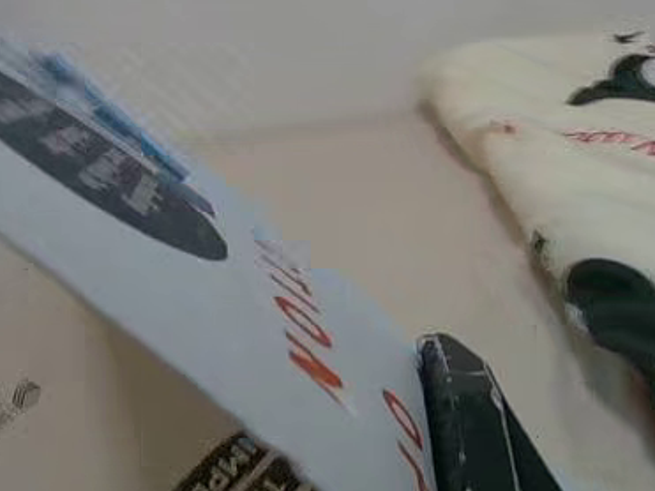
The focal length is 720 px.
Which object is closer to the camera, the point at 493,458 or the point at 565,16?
the point at 493,458

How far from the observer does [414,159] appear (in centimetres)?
77.5

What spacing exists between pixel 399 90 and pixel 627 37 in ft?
0.920

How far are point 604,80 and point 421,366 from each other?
74.0 cm

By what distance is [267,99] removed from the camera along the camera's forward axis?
879 millimetres

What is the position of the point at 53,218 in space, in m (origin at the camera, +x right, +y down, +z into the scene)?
(-0.025, -0.003, 0.068)

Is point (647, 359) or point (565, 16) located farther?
point (565, 16)

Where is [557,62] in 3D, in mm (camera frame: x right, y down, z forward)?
(268, -214, 825)

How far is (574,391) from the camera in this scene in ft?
1.272

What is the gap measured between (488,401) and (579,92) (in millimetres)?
733

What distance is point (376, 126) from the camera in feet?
2.899

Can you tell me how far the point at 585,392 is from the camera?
38.4 cm

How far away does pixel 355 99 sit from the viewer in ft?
2.893

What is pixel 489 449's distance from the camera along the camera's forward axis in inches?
2.92

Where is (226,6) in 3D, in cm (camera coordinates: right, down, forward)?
(-11.7, -28.0, 84.8)

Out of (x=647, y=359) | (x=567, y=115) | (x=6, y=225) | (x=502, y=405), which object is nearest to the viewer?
(x=6, y=225)

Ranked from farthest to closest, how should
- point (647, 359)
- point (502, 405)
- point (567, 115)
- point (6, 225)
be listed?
point (567, 115), point (647, 359), point (502, 405), point (6, 225)

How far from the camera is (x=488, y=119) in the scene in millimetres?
719

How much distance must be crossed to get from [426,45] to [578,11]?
190 millimetres

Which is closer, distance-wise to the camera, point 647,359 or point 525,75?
point 647,359

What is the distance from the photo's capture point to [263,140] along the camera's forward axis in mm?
892

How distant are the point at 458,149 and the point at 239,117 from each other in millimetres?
279
